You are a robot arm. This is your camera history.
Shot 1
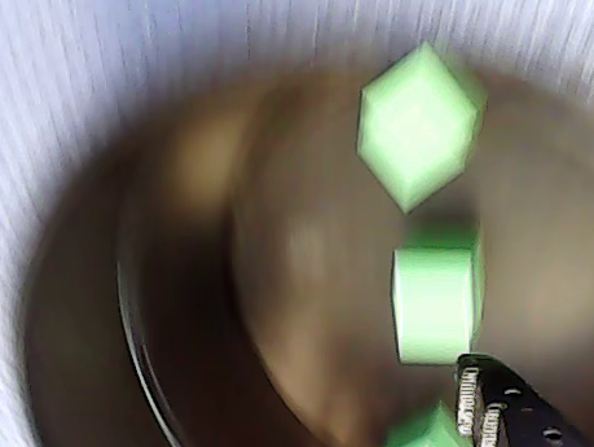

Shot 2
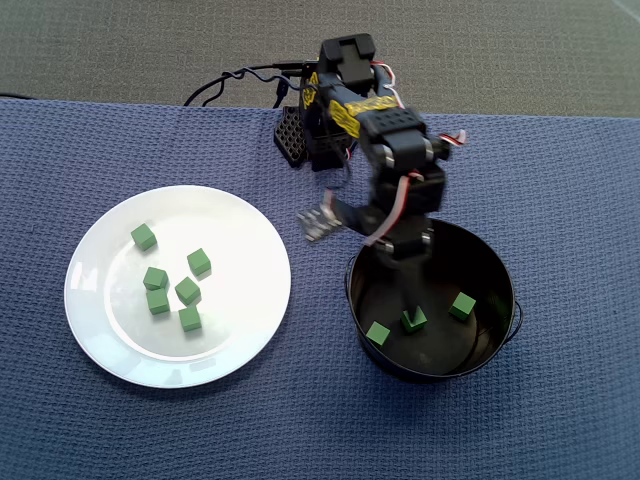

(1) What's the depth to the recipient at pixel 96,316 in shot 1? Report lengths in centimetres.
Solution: 22.9 cm.
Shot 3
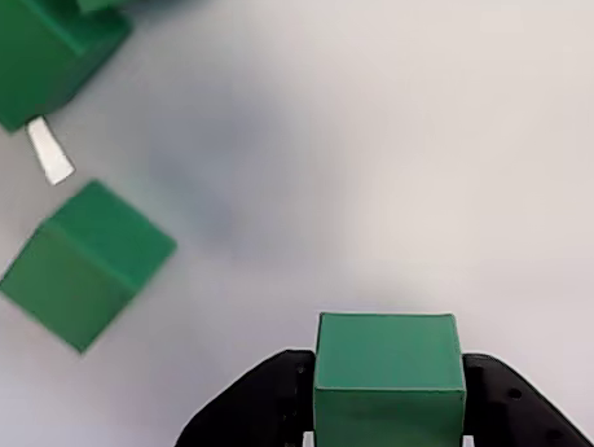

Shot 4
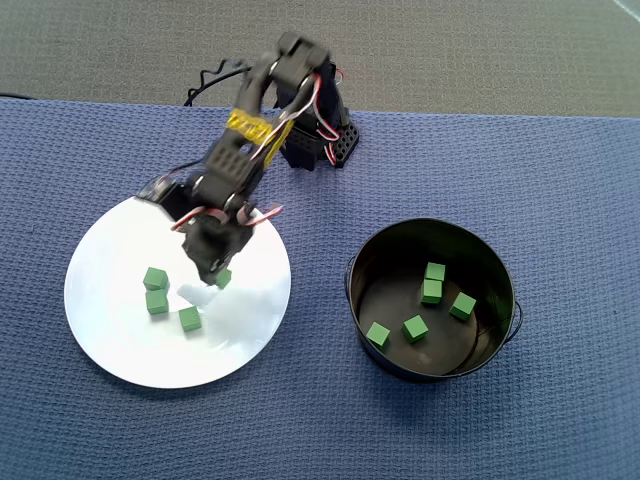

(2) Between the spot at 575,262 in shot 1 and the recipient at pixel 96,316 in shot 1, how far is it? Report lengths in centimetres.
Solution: 16.1 cm.
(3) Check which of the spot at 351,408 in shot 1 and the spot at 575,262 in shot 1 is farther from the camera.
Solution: The spot at 351,408 in shot 1.
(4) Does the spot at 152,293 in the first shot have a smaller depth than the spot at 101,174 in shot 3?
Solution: No.
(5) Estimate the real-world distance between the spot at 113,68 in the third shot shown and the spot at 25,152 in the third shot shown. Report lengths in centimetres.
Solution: 2.6 cm.
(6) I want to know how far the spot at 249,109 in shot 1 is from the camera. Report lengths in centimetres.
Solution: 24.8 cm.
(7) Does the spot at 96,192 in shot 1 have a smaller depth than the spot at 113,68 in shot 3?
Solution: No.
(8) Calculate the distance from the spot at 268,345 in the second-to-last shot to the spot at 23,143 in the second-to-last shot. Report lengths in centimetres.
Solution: 6.6 cm.
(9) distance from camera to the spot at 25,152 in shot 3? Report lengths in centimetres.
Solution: 13.2 cm.
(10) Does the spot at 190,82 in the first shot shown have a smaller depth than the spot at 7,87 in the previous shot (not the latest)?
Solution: No.
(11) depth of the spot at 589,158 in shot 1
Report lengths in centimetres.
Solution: 20.6 cm.
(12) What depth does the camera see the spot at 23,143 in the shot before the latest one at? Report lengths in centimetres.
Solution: 13.1 cm.
